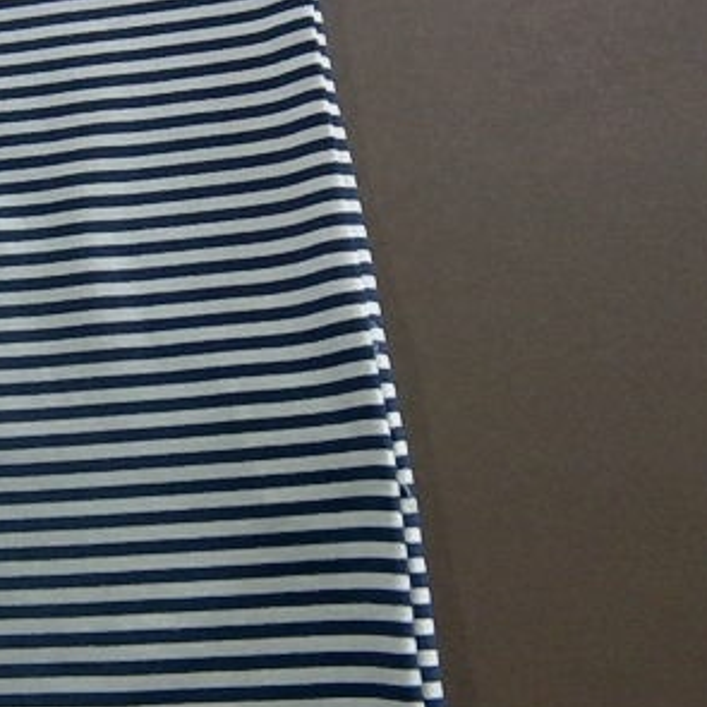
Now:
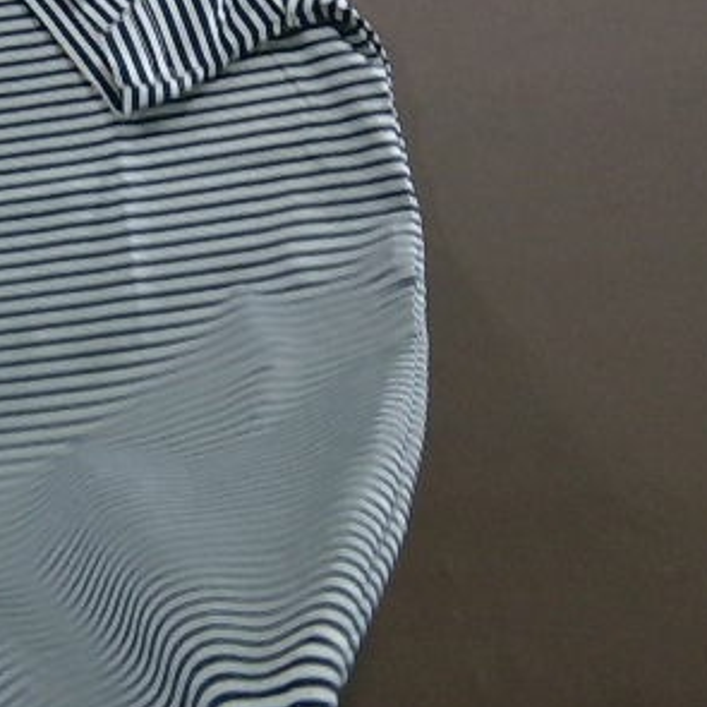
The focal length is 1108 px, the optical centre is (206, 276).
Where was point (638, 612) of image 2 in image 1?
out of view
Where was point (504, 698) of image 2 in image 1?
out of view
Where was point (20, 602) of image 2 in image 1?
out of view
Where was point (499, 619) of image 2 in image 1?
out of view
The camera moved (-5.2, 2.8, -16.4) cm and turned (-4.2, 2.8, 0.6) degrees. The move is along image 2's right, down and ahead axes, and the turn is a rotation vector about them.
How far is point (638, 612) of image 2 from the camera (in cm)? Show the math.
Same point in image 1: out of view, so can't triangulate
Depth by eye ~ 39.0 cm
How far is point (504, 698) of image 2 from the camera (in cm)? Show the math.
Same point in image 1: out of view, so can't triangulate
Depth by eye ~ 39.0 cm
